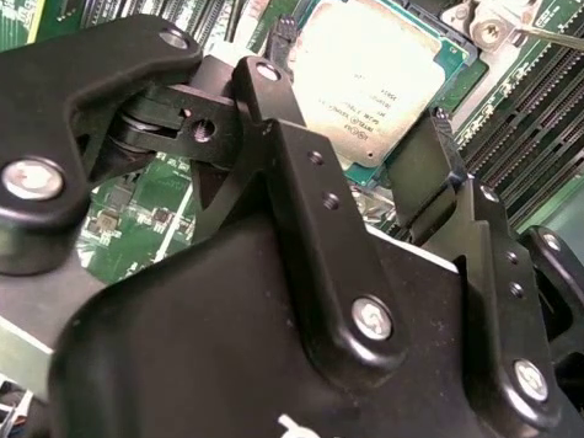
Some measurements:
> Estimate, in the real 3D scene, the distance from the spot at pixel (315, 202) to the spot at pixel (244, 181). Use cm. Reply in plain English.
In the real scene, the spot at pixel (315, 202) and the spot at pixel (244, 181) are separated by 2.3cm, point to point.
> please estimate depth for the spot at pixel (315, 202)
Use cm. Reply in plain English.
The spot at pixel (315, 202) is at a depth of 8.1cm.
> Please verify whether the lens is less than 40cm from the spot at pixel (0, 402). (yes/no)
yes
